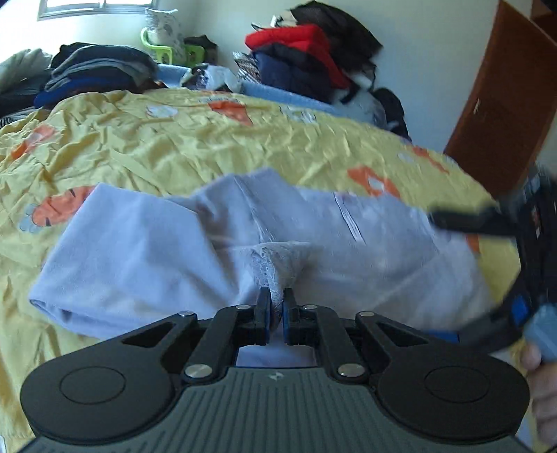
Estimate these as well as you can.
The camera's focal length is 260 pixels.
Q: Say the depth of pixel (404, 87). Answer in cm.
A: 168.7 cm
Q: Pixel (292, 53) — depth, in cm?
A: 123.1 cm
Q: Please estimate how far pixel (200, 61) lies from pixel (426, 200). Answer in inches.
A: 86.0 in
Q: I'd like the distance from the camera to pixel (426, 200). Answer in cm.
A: 41.3 cm
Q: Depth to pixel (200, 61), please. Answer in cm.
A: 182.4 cm
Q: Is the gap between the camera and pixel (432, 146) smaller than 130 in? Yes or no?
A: yes
